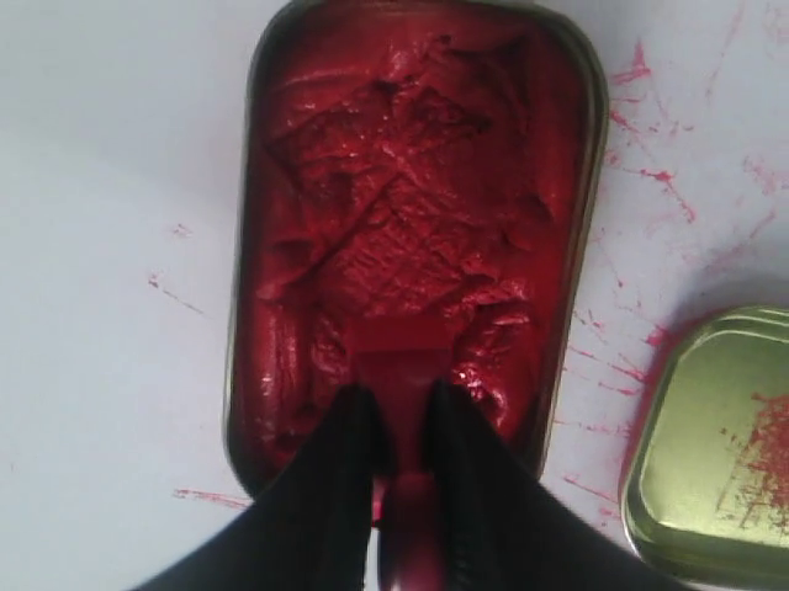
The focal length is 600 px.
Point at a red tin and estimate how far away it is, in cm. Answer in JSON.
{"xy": [238, 309], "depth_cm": 15.8}
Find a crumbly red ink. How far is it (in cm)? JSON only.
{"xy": [408, 198], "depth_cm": 15.9}
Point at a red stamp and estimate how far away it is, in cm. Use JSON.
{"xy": [398, 367], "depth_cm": 11.6}
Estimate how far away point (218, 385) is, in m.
0.175
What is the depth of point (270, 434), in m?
0.164
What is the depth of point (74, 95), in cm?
15.8
